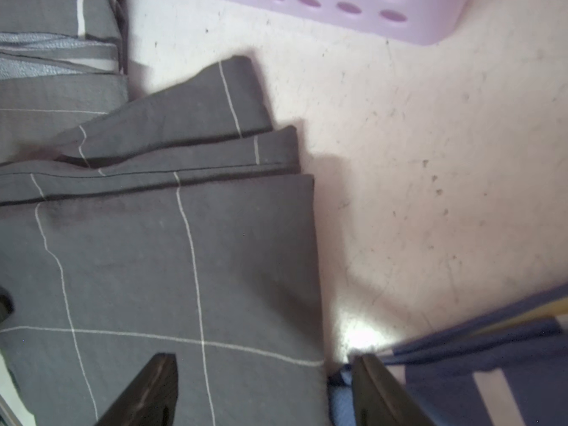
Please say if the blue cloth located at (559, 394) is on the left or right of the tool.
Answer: Relative to the gripper, the blue cloth located at (559, 394) is on the right.
